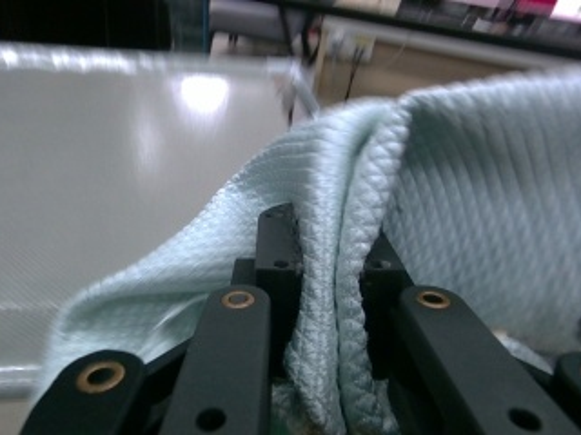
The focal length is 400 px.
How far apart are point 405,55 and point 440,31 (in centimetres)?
28.4

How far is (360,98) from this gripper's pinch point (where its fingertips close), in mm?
1487

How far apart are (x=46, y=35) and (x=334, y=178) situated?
62.76 inches

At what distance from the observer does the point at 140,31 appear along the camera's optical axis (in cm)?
139.6

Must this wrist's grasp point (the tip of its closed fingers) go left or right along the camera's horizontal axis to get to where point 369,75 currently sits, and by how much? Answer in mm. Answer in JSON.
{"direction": "right", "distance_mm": 283}

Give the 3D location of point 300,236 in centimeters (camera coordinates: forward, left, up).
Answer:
(8.8, -0.2, -0.4)

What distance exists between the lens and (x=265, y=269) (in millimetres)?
76

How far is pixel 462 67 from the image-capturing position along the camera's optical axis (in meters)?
1.377

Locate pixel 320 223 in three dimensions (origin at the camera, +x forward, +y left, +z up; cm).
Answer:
(8.6, -0.6, -0.1)

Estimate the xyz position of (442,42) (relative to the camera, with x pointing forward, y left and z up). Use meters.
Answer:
(1.351, -0.516, 0.597)

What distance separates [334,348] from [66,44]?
1598 mm

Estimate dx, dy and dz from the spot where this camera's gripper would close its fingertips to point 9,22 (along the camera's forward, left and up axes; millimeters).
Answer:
(1147, 926, 647)

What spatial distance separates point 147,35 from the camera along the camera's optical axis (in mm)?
1420

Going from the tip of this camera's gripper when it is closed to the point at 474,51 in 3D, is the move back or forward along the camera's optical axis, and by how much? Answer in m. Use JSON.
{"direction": "forward", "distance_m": 1.230}

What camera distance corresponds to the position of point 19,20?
1.265 m

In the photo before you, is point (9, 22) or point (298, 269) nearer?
point (298, 269)

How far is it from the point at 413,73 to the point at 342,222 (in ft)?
4.886

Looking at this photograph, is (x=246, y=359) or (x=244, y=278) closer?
(x=246, y=359)

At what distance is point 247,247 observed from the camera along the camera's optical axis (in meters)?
0.102

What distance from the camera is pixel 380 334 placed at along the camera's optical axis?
7.8cm

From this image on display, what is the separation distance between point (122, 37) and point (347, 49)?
0.798 meters

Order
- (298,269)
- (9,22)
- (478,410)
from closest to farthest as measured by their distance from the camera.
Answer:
(478,410), (298,269), (9,22)

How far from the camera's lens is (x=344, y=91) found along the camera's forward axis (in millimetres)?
1501

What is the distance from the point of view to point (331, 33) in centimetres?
141.2

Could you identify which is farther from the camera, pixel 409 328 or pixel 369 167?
pixel 369 167

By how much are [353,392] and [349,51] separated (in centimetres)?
150.6

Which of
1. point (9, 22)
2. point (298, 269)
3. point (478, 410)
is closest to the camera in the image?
point (478, 410)
